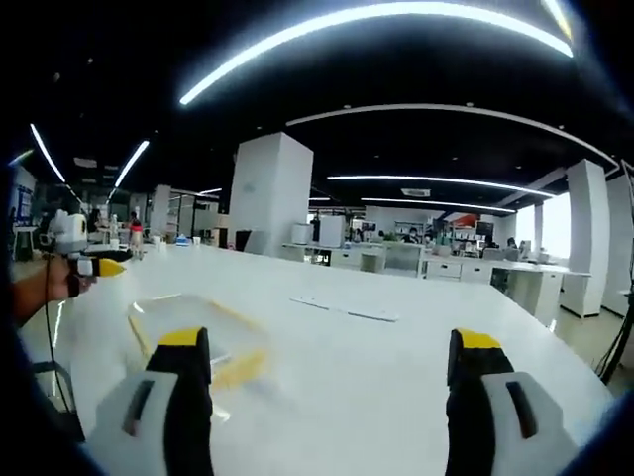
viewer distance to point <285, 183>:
337cm
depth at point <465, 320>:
42cm
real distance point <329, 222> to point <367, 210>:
322cm
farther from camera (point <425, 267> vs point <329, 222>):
point <329, 222>
